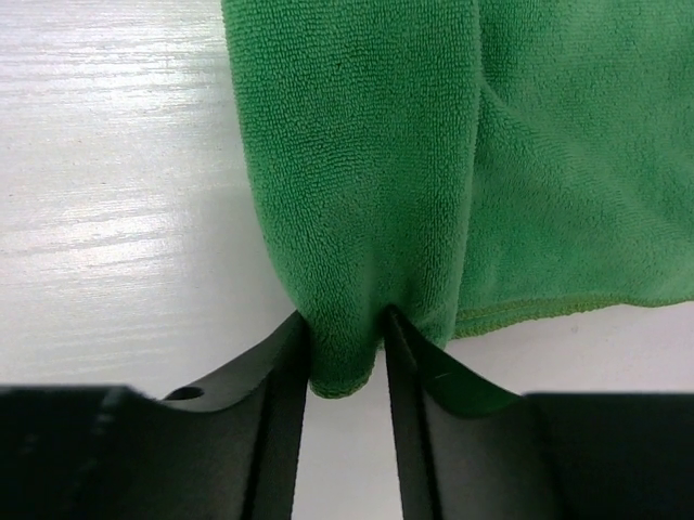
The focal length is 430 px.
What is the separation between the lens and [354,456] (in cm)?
18.0

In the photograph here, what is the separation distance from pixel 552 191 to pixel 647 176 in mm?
44

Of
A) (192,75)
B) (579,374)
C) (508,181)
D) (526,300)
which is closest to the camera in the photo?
(192,75)

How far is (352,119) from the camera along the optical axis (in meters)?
0.116

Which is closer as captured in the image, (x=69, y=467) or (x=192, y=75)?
(x=69, y=467)

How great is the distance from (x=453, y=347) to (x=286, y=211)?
92mm

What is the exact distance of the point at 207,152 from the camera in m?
0.124

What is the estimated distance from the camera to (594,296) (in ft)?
0.536

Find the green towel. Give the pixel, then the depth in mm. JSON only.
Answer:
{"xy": [369, 163], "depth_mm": 121}

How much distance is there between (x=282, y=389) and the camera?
78 mm

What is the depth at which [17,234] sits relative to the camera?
0.399 feet

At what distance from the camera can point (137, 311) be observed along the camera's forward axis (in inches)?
5.40

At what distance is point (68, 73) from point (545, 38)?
0.136 meters

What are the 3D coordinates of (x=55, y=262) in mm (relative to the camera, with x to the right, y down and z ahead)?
(-91, 0, 127)

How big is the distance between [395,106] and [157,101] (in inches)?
2.64

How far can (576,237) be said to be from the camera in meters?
0.149

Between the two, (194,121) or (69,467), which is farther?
(194,121)

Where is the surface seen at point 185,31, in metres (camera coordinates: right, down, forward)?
(-0.045, -0.063, 0.113)
